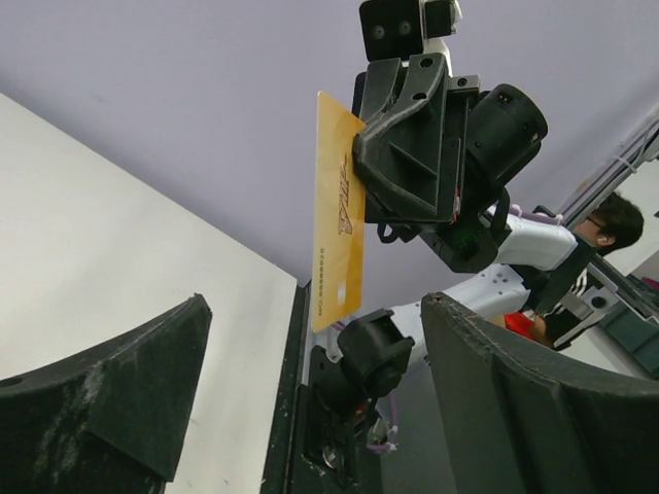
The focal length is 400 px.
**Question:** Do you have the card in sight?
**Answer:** Yes

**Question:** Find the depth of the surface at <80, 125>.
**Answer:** About 26.5 inches

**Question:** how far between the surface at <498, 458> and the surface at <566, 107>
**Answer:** About 29.2 inches

